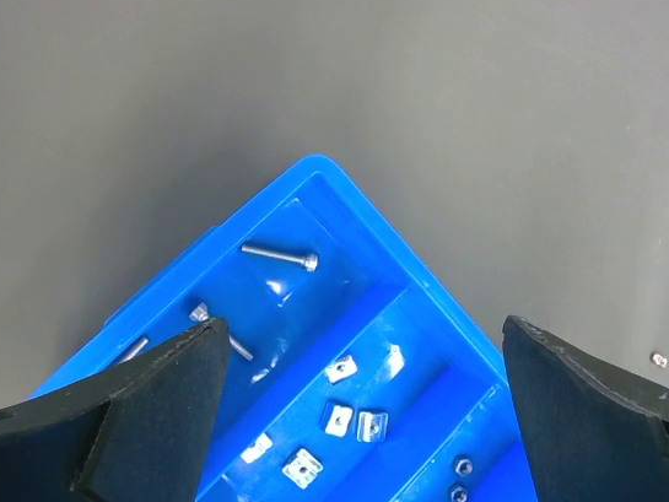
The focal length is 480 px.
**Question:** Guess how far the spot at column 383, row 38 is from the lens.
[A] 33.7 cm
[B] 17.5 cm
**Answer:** [A]

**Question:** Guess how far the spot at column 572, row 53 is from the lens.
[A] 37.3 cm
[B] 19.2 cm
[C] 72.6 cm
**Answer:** [A]

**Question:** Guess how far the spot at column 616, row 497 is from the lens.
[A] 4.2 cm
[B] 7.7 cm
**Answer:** [B]

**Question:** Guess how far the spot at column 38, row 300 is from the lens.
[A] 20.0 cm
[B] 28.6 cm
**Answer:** [B]

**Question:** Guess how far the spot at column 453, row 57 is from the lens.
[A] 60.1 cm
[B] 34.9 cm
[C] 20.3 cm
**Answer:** [B]

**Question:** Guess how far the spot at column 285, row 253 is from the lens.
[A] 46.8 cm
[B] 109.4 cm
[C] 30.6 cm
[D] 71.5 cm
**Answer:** [C]

